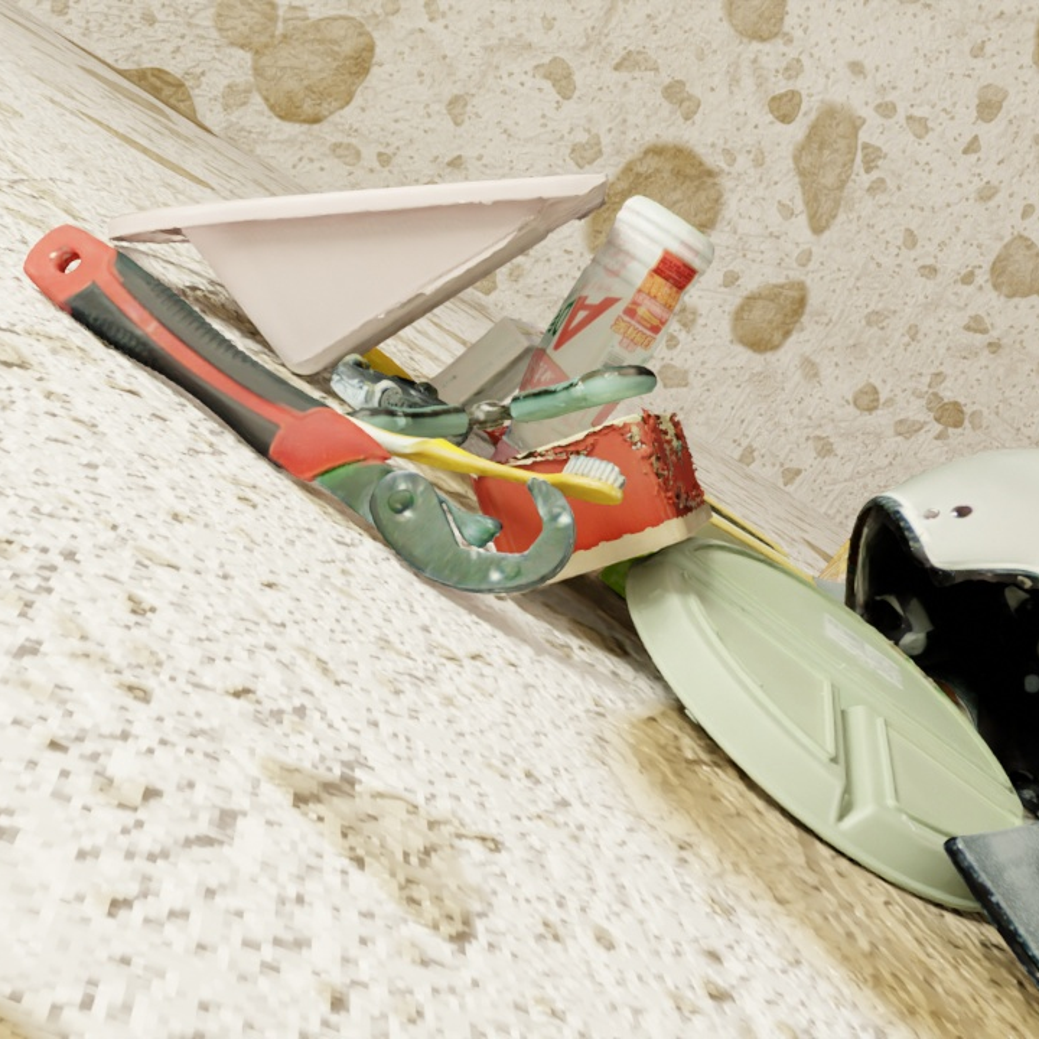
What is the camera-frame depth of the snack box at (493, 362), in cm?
91.3
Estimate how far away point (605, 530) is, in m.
0.595
